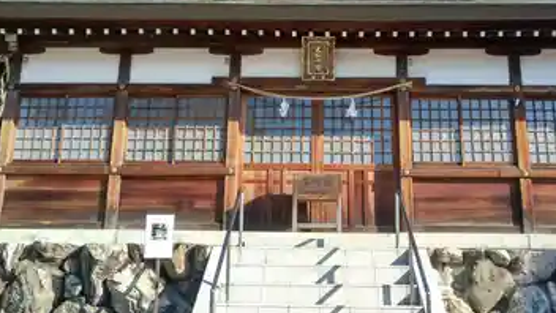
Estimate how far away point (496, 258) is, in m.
9.023
